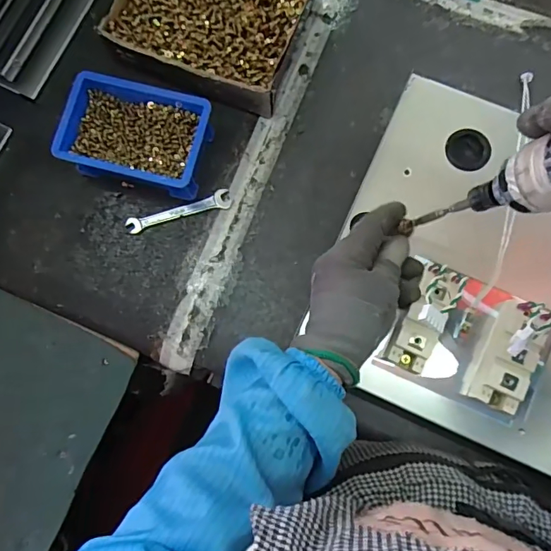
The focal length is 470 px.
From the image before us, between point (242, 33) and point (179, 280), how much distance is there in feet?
0.954

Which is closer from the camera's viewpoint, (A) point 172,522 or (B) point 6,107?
(A) point 172,522

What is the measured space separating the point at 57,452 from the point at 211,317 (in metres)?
0.212

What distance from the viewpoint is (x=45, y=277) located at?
0.522 meters

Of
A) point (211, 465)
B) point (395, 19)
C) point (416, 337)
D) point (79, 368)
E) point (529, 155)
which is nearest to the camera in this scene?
point (529, 155)

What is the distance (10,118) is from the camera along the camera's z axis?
547 mm

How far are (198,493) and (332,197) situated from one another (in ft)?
1.103

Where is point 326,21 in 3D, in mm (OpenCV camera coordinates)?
(61, -306, 563)

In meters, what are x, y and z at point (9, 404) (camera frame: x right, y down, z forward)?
(-0.289, 0.141, 0.509)

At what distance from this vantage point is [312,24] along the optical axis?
0.563 meters

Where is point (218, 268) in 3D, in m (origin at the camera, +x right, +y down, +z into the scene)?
(-0.062, -0.007, 0.510)

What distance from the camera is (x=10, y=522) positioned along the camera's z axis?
1.567ft

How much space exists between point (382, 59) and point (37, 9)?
0.403m

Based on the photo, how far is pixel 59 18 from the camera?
557 mm

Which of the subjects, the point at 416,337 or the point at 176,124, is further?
the point at 176,124

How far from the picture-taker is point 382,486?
0.350 metres

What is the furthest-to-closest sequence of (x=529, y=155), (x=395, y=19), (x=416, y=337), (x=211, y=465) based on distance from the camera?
(x=395, y=19)
(x=416, y=337)
(x=211, y=465)
(x=529, y=155)

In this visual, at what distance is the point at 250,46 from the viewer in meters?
0.531

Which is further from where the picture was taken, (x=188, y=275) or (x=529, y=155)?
(x=188, y=275)

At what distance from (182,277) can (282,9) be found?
0.321 m

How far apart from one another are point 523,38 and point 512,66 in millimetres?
45

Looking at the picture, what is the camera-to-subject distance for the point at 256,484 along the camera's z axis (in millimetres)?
299

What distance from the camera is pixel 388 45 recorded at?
0.550m
